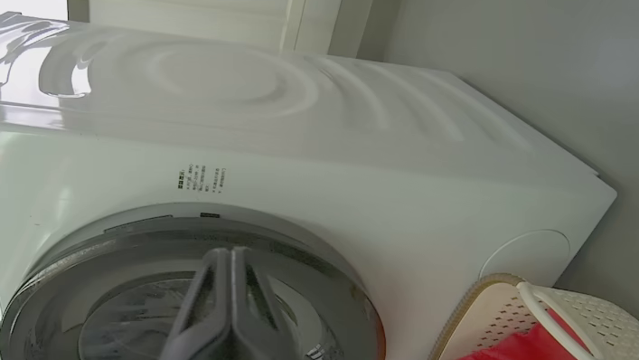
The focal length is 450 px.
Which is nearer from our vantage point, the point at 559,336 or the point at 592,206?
the point at 559,336

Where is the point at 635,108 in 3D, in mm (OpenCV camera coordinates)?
(370, -82, 626)

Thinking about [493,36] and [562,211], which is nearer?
[562,211]

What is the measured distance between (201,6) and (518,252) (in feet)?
3.684

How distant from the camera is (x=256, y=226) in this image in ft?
1.494

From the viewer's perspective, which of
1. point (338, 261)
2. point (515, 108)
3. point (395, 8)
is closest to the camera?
point (338, 261)

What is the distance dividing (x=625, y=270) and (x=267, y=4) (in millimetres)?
1103

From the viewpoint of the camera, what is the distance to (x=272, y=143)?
47.9 cm

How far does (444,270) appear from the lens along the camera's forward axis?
21.57 inches

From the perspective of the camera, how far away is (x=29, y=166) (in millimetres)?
396

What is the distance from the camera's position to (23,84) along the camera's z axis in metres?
0.467

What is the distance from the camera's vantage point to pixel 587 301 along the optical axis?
1.772 feet

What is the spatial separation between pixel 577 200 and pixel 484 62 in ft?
1.504

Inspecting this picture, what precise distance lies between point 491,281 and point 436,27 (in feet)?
2.400

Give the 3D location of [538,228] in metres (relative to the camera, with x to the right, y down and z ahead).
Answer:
(0.233, 0.055, 0.546)

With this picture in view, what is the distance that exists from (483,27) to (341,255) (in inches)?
25.28

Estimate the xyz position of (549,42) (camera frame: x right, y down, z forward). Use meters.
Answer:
(0.339, -0.206, 0.783)

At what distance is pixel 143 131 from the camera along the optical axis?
0.434m

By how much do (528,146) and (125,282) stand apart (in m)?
0.542

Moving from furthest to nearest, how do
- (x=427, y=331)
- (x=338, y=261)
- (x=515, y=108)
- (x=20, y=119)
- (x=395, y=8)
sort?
1. (x=395, y=8)
2. (x=515, y=108)
3. (x=427, y=331)
4. (x=338, y=261)
5. (x=20, y=119)

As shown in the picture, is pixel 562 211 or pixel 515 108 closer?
pixel 562 211

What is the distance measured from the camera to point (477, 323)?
0.577m

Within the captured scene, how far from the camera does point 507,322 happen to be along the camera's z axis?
1.896 ft
